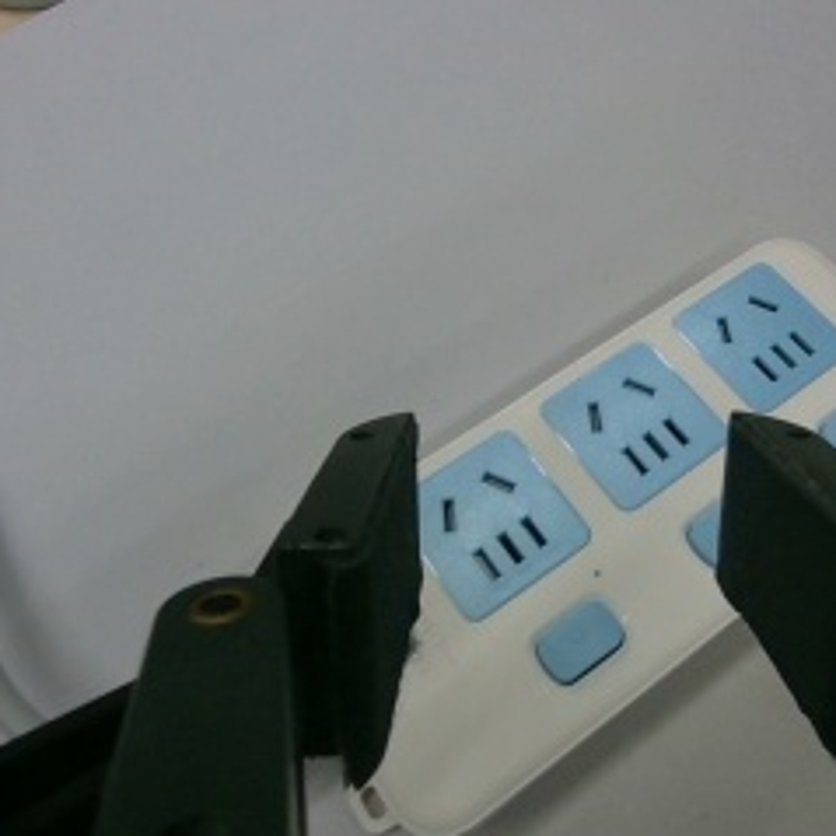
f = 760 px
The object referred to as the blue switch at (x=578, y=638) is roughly 1.9 centimeters long.
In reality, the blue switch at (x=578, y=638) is 1.3 centimeters wide.
